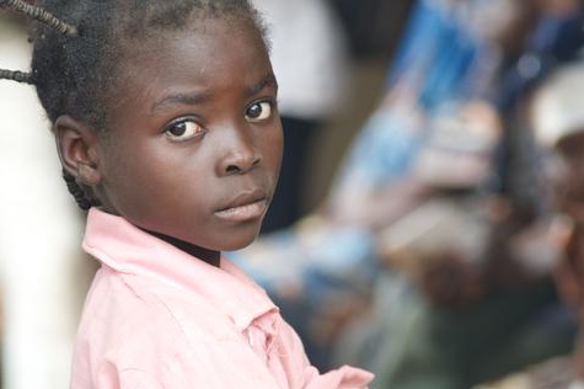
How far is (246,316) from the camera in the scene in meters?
3.45

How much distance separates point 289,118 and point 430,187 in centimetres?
148

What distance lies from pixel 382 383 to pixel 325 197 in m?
4.23

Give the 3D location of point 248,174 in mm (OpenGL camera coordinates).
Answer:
(-43, 20, -3475)

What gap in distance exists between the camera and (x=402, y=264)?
852 cm

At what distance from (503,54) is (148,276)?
18.8 ft

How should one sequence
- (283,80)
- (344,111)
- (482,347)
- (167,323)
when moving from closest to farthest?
(167,323) → (482,347) → (283,80) → (344,111)

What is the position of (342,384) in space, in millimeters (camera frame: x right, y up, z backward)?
(54, -204, -3738)

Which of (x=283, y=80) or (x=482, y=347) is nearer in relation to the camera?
(x=482, y=347)

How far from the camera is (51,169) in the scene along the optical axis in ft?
35.7

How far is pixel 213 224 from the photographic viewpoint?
11.4 ft

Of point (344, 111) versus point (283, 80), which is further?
point (344, 111)

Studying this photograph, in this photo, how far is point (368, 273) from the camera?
30.4 ft

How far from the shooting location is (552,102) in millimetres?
7111

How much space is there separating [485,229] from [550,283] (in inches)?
8.5

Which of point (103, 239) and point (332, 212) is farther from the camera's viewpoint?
point (332, 212)

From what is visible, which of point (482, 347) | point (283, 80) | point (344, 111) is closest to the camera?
point (482, 347)

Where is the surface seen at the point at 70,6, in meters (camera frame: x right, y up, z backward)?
(-0.23, 0.19, -3.56)

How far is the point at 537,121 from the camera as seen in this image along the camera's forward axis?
7231mm

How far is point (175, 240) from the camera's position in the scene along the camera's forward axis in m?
3.60

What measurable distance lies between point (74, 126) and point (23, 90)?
7192 millimetres

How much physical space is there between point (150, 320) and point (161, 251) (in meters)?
0.14

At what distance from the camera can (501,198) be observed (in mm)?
8757
